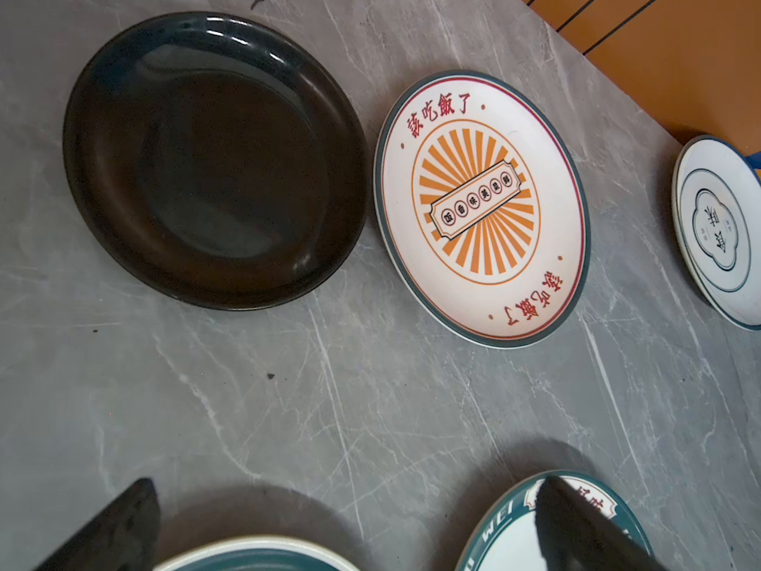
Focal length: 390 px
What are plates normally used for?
Serving food

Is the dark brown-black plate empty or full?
The dark plate is empty.

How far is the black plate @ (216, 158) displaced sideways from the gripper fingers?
Left: 0.071m.

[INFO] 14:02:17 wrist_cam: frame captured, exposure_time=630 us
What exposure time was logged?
630 us

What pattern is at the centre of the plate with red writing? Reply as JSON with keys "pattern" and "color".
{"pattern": "sunburst rays", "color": "orange"}

